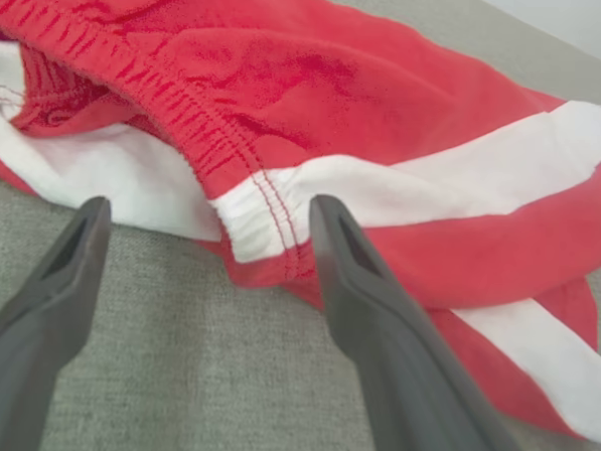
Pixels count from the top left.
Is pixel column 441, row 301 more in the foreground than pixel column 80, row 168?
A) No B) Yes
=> A
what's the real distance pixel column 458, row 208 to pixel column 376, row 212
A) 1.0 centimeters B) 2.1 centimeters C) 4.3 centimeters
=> C
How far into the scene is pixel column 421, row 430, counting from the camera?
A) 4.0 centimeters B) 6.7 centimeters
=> B
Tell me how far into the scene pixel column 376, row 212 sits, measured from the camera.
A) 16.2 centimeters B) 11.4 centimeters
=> A
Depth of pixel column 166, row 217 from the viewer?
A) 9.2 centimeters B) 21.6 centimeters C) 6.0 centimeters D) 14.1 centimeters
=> D
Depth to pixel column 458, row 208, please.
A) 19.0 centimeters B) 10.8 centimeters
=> A
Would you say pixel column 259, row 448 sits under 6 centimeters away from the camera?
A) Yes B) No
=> B
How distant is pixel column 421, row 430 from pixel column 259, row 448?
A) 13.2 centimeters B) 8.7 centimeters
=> B
